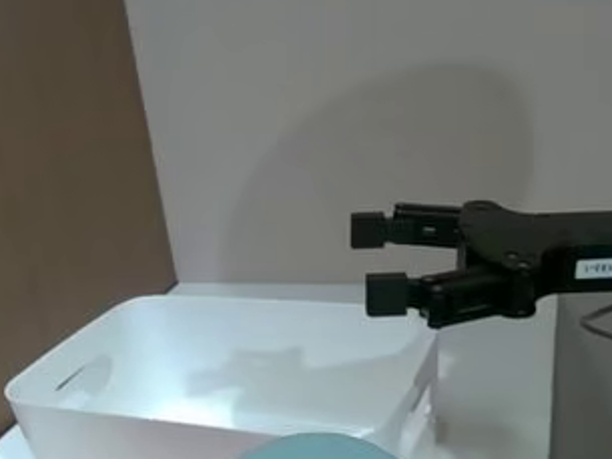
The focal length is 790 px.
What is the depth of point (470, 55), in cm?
85.0
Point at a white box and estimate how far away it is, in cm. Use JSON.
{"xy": [171, 383], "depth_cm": 74.3}
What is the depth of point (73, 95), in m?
0.853
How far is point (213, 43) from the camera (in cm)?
93.2
